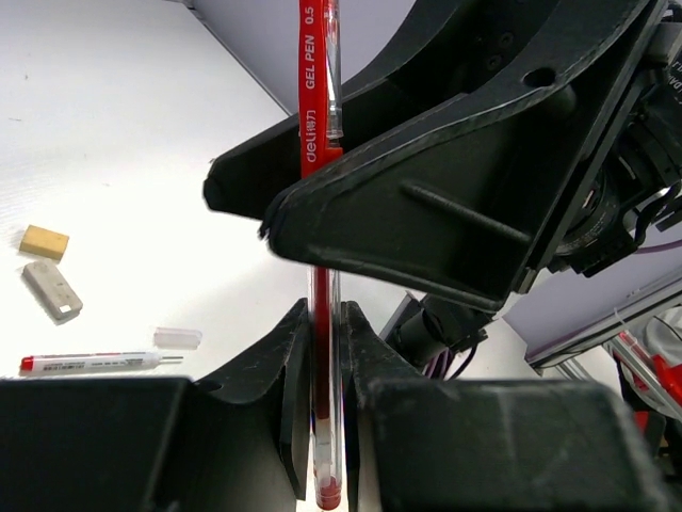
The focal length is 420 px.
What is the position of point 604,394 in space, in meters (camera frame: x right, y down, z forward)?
(0.021, 0.011, 0.033)

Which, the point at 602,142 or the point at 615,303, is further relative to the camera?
the point at 615,303

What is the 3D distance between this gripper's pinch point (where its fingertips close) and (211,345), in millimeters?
308

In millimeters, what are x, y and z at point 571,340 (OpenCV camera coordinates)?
(426, 147, 774)

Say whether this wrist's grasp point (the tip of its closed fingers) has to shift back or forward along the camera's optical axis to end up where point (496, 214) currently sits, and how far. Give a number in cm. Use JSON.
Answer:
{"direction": "back", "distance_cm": 2.4}

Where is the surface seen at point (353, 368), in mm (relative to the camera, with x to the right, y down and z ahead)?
(2, 22, 85)

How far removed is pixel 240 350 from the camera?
0.437m

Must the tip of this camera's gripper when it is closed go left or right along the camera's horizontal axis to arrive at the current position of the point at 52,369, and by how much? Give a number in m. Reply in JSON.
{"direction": "left", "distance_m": 0.223}

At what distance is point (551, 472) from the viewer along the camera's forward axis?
0.097ft

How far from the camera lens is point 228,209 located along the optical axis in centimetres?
10.5

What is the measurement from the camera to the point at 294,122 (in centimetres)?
10.9

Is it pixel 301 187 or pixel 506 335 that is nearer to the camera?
pixel 301 187

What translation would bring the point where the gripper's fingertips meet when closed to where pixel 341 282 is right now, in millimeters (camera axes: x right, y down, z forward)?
(2, 13, 459)

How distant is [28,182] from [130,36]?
1.196 ft

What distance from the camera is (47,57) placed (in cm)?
50.9

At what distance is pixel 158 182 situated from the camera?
0.501m

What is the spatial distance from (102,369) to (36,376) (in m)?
0.045

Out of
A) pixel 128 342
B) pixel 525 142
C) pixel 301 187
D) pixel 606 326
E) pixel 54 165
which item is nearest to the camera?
pixel 301 187

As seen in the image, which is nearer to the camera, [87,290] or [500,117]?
[500,117]

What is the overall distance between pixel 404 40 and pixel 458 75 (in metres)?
0.023

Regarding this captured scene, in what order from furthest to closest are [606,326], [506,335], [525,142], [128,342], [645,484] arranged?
[506,335] > [606,326] > [128,342] > [525,142] > [645,484]

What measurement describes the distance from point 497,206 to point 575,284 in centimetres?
74.2

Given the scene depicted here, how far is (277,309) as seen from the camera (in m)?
0.501

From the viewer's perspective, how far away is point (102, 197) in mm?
443

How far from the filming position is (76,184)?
432mm

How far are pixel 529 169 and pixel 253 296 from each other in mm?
409

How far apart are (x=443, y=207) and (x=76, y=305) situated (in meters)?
0.357
